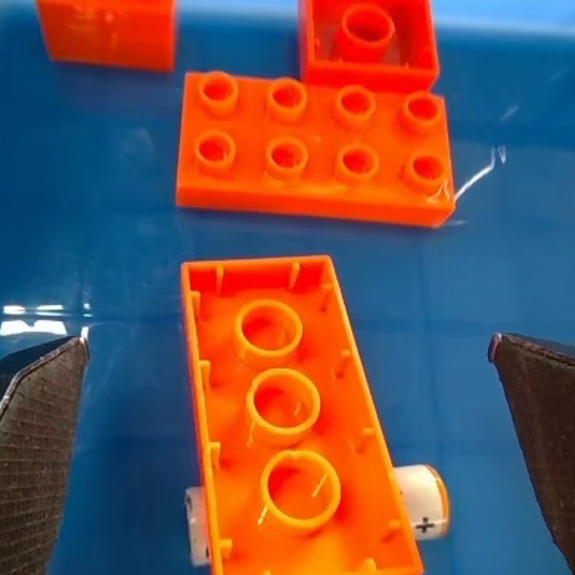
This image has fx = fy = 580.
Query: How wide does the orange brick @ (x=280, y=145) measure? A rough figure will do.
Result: roughly 0.03 meters
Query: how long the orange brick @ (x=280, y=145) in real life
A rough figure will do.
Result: It comes to about 0.07 meters.
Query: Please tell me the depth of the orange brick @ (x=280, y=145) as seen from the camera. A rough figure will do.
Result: Looks like 0.14 meters.
